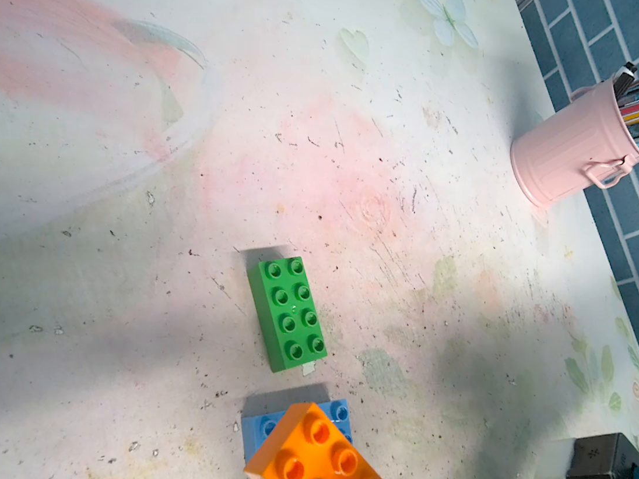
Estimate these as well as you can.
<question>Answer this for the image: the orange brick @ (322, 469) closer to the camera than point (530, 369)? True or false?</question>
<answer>true</answer>
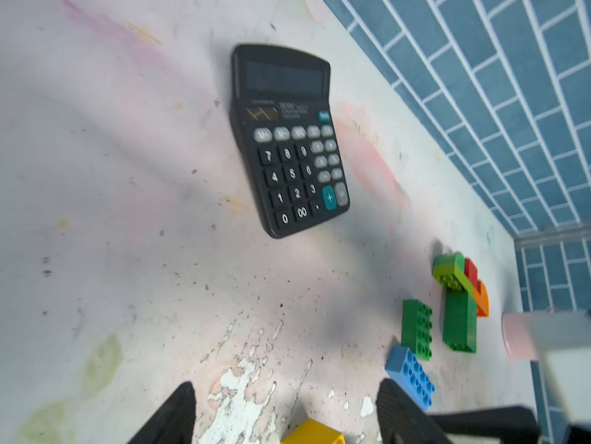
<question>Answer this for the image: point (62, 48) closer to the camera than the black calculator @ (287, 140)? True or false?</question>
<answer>true</answer>
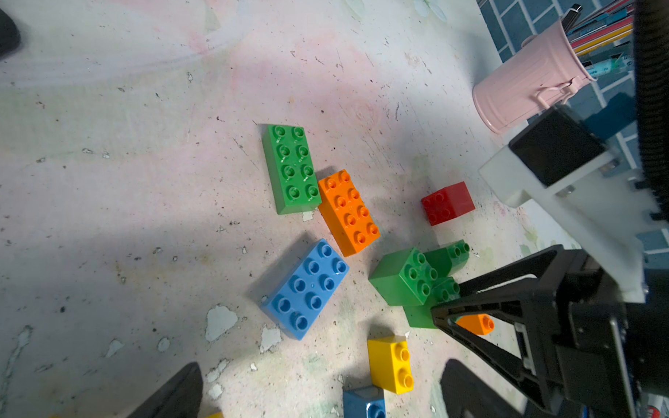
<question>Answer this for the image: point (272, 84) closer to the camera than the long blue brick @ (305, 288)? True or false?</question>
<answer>false</answer>
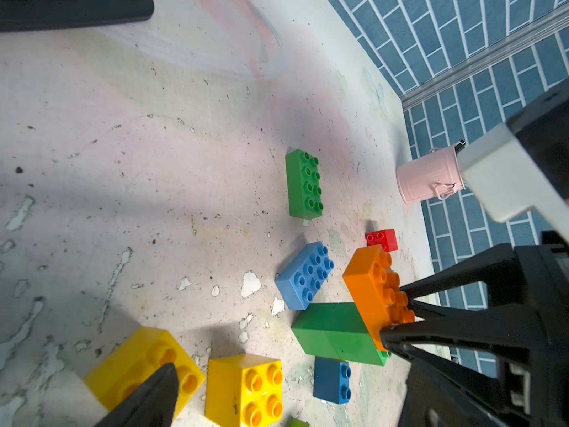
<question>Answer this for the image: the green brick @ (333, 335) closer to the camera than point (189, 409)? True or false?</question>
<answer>false</answer>
